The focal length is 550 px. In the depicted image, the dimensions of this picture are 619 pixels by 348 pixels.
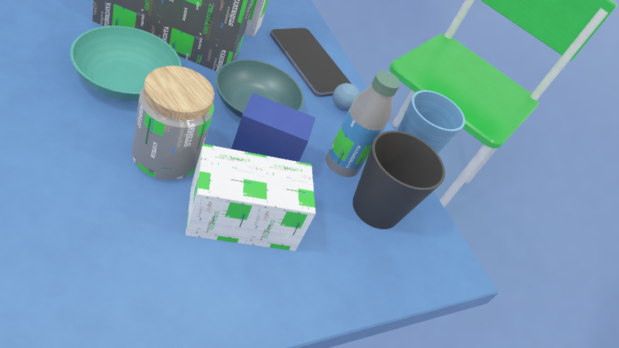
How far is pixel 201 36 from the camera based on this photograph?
0.725 meters

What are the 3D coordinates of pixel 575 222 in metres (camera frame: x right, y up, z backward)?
(1.119, -0.205, -2.300)

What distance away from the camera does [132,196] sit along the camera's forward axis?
57.6 cm

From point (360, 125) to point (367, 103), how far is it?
2.9cm

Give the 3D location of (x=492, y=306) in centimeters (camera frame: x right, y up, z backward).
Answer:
(61.6, -44.6, -184.1)

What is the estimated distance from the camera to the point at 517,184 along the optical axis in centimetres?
234.5

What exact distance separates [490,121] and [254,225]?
4.413ft

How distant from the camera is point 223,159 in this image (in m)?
0.556

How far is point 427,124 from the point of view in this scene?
0.659 m

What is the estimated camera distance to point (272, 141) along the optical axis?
0.627 m

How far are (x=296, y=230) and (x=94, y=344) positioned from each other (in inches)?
8.53

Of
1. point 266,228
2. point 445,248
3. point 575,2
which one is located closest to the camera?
point 266,228

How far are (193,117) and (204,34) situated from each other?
22.2 cm

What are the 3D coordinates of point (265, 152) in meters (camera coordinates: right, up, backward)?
(-0.052, 0.025, -0.642)

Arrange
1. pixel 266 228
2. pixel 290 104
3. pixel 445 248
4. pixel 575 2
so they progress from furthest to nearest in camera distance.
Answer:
pixel 575 2 > pixel 290 104 > pixel 445 248 > pixel 266 228

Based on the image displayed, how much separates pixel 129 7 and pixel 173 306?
41.5cm

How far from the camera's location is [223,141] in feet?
2.208

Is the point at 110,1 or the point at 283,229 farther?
the point at 110,1

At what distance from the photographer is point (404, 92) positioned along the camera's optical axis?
253.2cm

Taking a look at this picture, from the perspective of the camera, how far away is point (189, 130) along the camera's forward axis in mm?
551

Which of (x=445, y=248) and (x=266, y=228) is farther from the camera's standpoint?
(x=445, y=248)

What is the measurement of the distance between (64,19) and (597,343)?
75.78 inches

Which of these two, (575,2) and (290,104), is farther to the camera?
(575,2)
